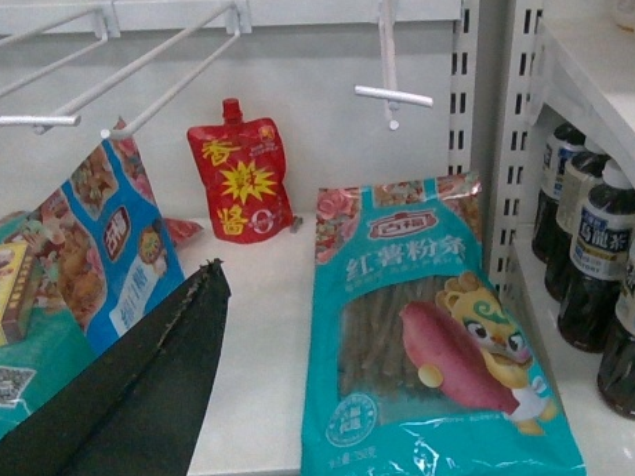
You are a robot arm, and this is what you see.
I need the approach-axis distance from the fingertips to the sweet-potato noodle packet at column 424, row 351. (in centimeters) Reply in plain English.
Looking down the gripper's axis, the fingertips are behind the sweet-potato noodle packet at column 424, row 351 by 23.1 centimeters.
